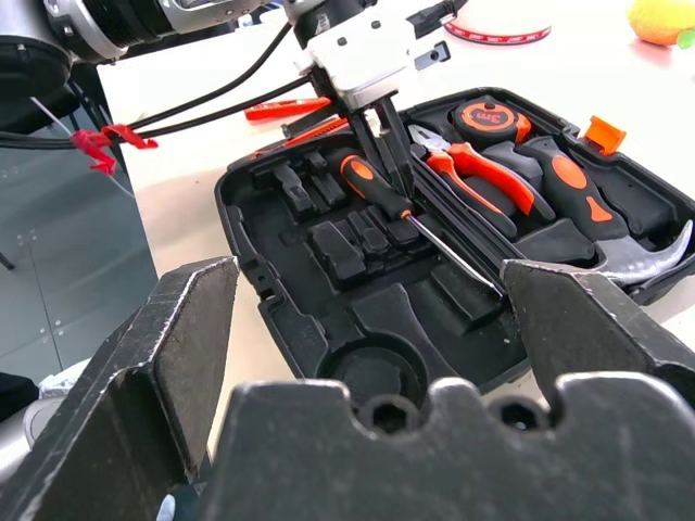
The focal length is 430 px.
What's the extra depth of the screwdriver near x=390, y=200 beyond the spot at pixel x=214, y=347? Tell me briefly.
Something like 177 millimetres.
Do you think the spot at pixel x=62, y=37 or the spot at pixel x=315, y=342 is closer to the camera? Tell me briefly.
Going with the spot at pixel x=315, y=342.
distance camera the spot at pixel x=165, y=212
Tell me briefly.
About 327 millimetres from the camera.
